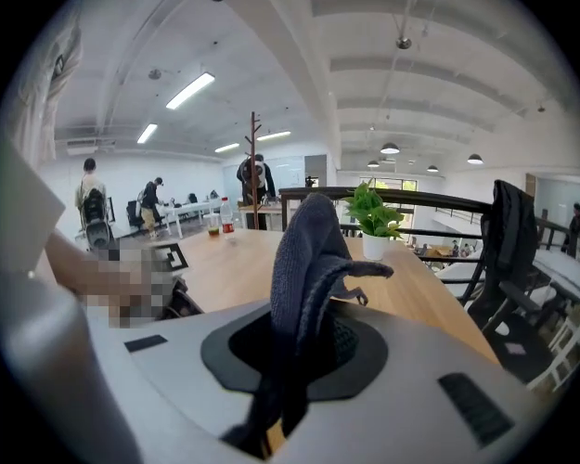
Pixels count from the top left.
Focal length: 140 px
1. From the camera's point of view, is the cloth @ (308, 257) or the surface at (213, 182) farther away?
surface at (213, 182)
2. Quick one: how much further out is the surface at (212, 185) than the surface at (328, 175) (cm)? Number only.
92
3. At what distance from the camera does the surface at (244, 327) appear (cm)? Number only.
6
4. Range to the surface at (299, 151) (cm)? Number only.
475
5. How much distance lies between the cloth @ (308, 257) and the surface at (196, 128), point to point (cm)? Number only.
557
